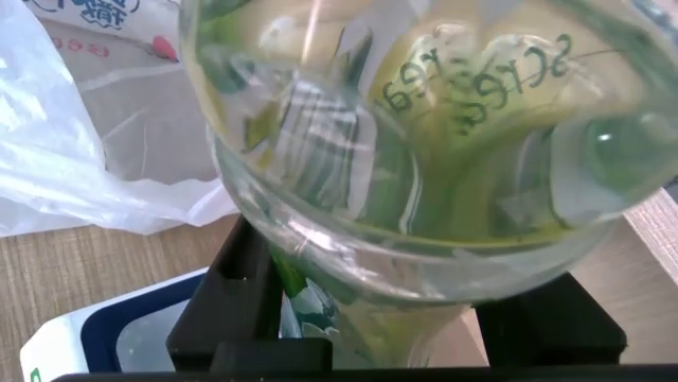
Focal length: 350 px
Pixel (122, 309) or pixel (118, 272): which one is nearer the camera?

pixel (122, 309)

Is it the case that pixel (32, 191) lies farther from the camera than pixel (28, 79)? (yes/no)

yes

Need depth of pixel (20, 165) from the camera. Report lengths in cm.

~16.6 cm

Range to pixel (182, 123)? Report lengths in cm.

~32.7 cm

